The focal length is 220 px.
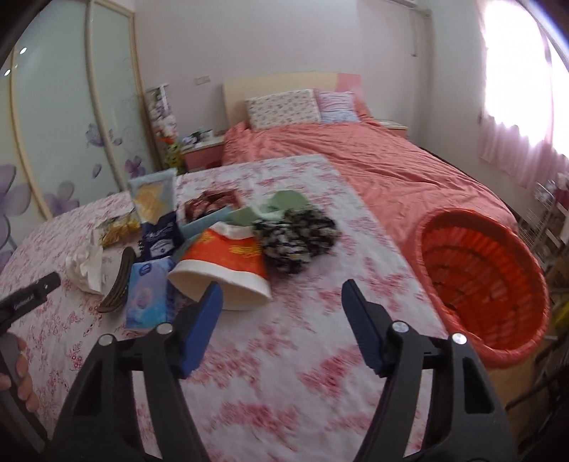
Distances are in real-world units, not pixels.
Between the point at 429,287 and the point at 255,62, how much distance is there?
7.817ft

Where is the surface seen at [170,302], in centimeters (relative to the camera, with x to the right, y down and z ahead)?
(-10.2, 6.4, 17.4)

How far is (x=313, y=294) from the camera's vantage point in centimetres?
19.7

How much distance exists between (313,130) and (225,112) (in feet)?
3.164

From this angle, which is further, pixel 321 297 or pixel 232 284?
pixel 321 297

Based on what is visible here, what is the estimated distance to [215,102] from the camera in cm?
188.7

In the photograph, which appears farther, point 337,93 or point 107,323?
point 337,93

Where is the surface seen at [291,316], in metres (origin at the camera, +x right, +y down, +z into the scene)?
(0.007, 0.073, 0.182)

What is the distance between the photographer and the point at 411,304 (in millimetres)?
173

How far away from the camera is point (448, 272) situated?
1.150ft

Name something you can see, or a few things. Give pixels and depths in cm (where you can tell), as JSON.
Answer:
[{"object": "orange laundry basket", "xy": [480, 284]}, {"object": "orange-and-white paper cup", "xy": [228, 265], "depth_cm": 18.2}, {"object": "black-and-white scrunchie", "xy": [295, 238], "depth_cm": 21.1}, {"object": "blue tissue pack", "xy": [146, 293], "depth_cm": 17.1}, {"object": "salmon cover", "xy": [373, 167], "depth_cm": 105.0}, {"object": "brown hair clip", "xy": [117, 284], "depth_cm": 20.8}]

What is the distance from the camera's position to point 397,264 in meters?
0.213

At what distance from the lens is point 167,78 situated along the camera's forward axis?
5.254ft

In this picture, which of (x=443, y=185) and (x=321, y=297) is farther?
(x=443, y=185)

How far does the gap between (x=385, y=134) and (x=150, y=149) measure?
2.311m

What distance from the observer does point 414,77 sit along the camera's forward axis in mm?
1937

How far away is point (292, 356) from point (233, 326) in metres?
0.058

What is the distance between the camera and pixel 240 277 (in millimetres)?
174
